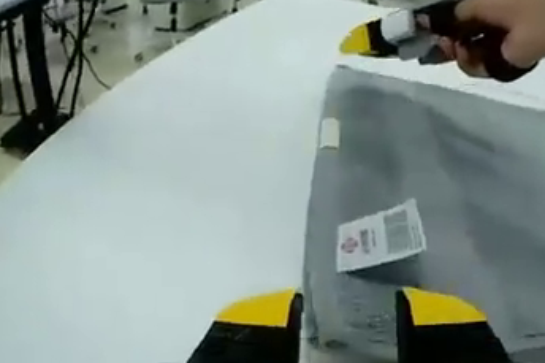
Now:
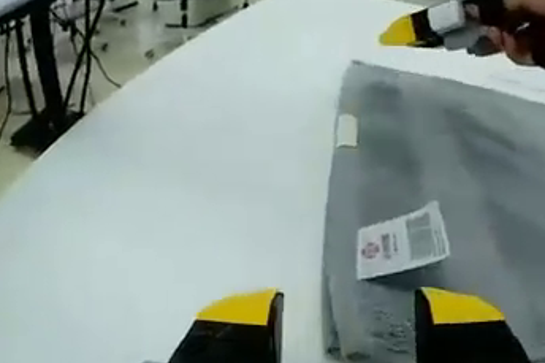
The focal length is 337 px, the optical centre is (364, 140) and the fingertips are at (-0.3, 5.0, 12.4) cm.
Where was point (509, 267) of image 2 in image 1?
[487, 265]
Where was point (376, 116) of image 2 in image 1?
[358, 119]
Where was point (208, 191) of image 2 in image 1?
[195, 189]
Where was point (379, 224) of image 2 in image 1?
[358, 220]
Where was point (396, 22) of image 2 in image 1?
[354, 31]
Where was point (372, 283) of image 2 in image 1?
[352, 276]
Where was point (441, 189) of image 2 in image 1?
[419, 189]
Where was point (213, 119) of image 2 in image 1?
[200, 121]
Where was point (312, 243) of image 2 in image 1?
[295, 238]
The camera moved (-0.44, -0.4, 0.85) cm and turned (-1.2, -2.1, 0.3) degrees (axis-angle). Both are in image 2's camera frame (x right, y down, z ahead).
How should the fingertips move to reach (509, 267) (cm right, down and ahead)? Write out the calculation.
Match in image 1: (487, 265)
Lens distortion: too large to triangulate
Estimated depth ≈ 18.3 cm
Right of the camera ≈ 9.0 cm
Down from the camera ≈ 7.8 cm
From the fingertips = (right, down, depth) - fingertips = (9.0, 7.8, 18.3) - (-0.3, 5.0, 12.4) = (9.3, 2.8, 5.9) cm
If I closed now, would that point be between the fingertips? no
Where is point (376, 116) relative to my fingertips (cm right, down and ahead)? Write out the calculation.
Match in image 1: (358, 119)
Lens distortion: small
Without the rotation = (358, 119) rotated by (1.2, 2.1, -0.3) degrees = (370, 112)
Parallax in x = 370 - 376 = -6 px, too small to triangulate
Estimated depth ≈ 31.0 cm
Right of the camera = (x - centre x) · depth / focal length = (376 - 364) · 31.0 / 337 = 1.1 cm
Down from the camera = (y - centre y) · depth / focal length = (116 - 140) · 31.0 / 337 = -2.2 cm
From the fingertips = (right, down, depth) - fingertips = (1.1, -2.2, 31.0) - (-0.3, 5.0, 12.4) = (1.4, -7.2, 18.6) cm
If I closed now, would that point be between the fingertips? no
